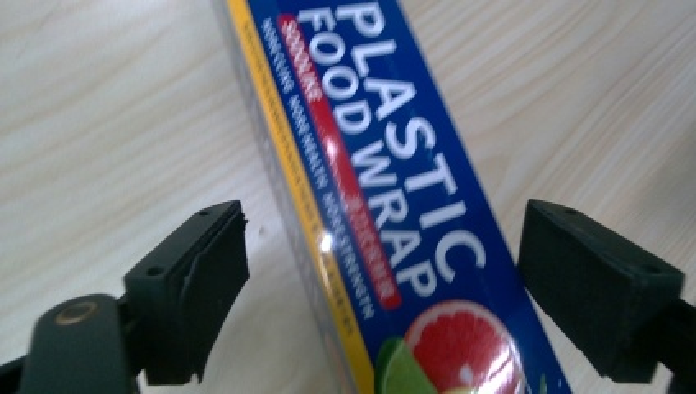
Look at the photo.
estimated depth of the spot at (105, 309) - 0.060 m
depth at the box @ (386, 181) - 0.093 m
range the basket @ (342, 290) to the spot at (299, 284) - not in view
